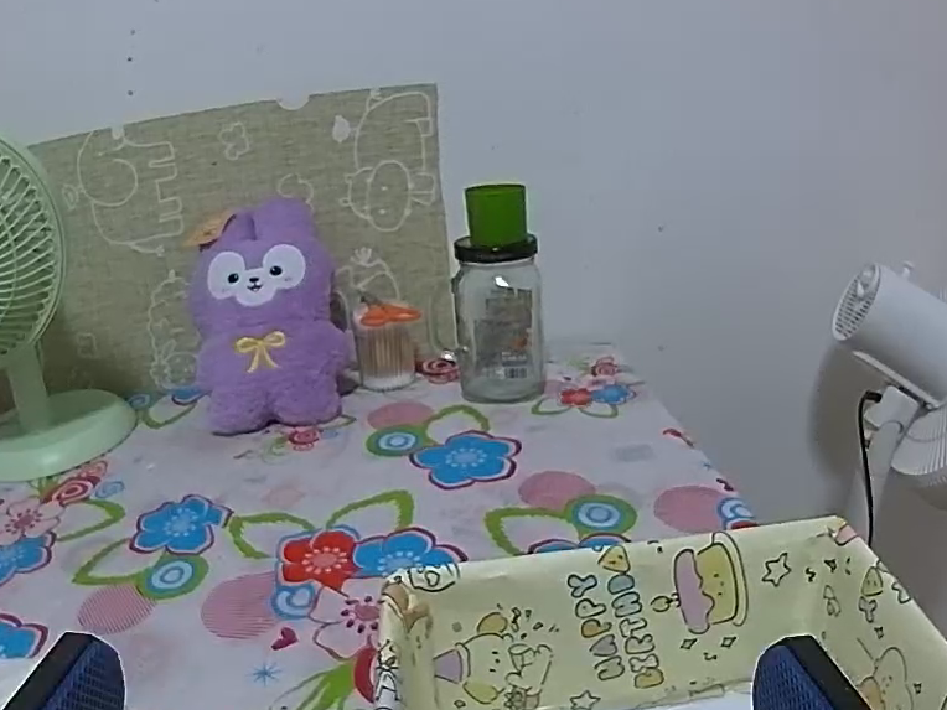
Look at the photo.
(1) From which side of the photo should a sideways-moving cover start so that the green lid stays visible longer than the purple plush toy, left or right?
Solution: Left
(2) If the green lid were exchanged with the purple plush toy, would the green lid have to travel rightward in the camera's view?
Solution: No
